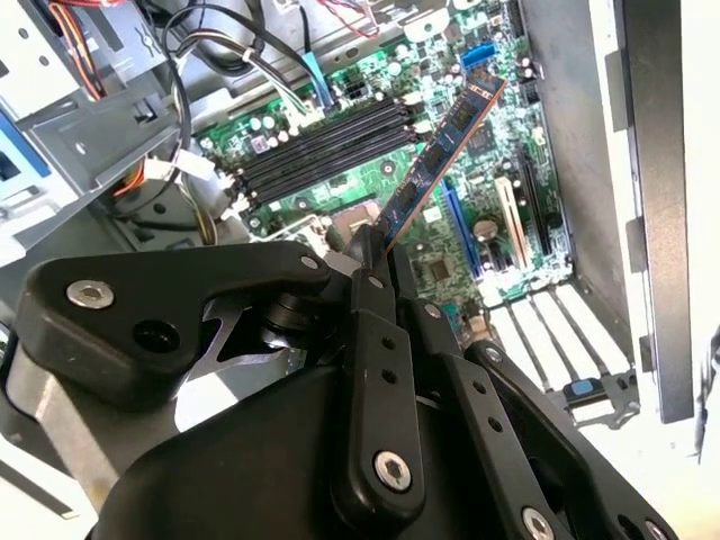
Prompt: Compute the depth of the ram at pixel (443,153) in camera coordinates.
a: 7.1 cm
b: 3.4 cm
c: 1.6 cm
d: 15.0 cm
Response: d

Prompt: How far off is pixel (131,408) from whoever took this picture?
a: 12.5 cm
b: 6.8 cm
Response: b

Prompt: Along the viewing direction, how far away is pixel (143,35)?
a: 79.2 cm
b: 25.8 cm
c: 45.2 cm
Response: b

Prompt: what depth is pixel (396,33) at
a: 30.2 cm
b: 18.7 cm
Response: a

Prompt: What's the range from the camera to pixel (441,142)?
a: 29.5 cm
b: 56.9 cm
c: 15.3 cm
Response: c

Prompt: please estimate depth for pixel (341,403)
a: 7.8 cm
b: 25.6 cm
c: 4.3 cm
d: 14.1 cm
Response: a

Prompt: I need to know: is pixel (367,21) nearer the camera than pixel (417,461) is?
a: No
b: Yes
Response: a

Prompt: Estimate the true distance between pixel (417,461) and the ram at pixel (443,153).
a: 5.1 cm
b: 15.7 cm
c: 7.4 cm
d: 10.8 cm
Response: d

